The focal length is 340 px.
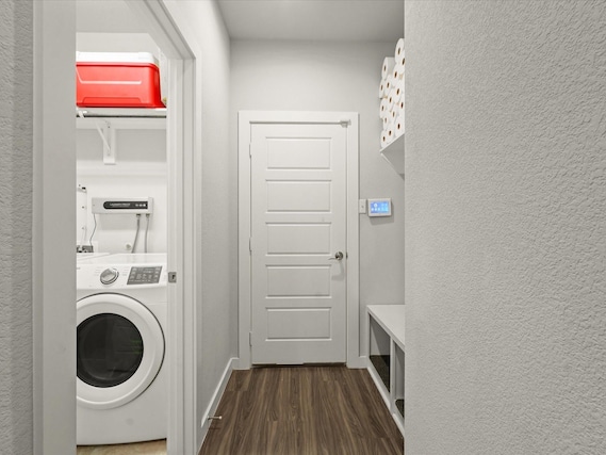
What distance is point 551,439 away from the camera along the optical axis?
0.59 meters

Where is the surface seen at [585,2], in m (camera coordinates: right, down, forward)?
(0.42, -0.33, 0.51)

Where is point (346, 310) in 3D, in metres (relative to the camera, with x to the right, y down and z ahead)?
(0.36, 0.68, 2.83)

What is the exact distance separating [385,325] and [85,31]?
285 centimetres

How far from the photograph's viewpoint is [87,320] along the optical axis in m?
1.72

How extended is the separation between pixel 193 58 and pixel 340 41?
1.62 meters

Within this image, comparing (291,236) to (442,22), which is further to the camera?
(291,236)

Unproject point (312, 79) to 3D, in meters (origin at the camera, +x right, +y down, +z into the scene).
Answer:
(0.08, -1.22, 2.84)

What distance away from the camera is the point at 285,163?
2.82 m

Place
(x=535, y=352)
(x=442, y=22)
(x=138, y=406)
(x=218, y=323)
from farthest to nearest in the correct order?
(x=218, y=323), (x=138, y=406), (x=442, y=22), (x=535, y=352)

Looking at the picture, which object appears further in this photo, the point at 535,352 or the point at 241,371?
the point at 241,371

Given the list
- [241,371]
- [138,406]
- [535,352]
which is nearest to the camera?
[535,352]

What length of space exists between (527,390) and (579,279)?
25 cm

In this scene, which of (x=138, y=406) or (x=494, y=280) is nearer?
(x=494, y=280)

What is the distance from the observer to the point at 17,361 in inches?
22.9

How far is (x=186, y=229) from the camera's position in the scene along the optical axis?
5.32 feet

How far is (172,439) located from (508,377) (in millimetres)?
1501

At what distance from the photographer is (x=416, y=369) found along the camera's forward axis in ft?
3.92

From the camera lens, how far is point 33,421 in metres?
0.61

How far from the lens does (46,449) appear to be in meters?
0.64

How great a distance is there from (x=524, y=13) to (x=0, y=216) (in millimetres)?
977

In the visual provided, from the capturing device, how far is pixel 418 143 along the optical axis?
1170mm

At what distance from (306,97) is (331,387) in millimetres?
2253
